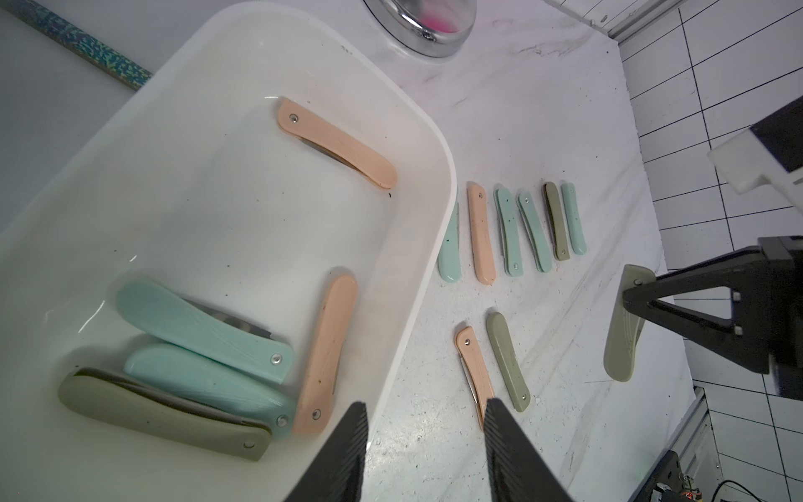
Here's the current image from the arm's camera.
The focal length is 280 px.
The mint-green knife at column 154, row 311 sideways from the fingers: how far?
left by 14.2 cm
How far forward of the tool tip is the mint-green knife at column 154, row 311, along the tool axis?
approx. 6.2 cm
